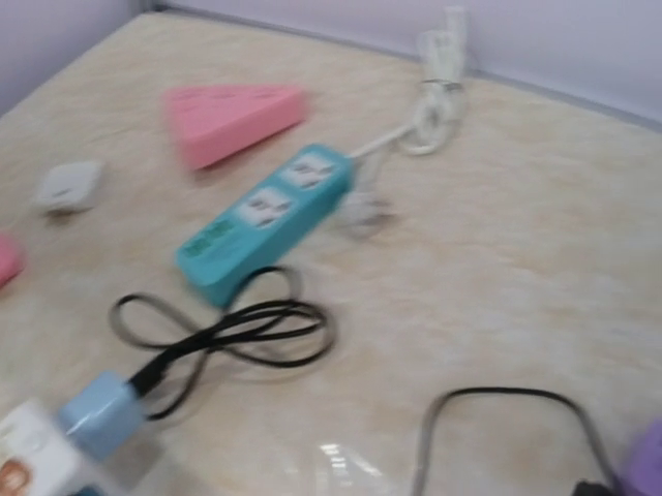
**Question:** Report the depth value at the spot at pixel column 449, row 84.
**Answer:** ~0.489m

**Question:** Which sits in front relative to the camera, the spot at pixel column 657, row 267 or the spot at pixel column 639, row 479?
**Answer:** The spot at pixel column 639, row 479

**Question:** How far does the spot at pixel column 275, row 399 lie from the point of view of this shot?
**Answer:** ~0.339m

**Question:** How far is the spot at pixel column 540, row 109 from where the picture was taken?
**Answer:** ~0.490m

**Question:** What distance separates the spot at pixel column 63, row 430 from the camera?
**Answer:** ~0.254m

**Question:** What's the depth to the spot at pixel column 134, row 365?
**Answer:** ~0.367m

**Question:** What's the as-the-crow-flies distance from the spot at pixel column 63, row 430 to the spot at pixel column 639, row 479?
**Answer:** ~0.311m

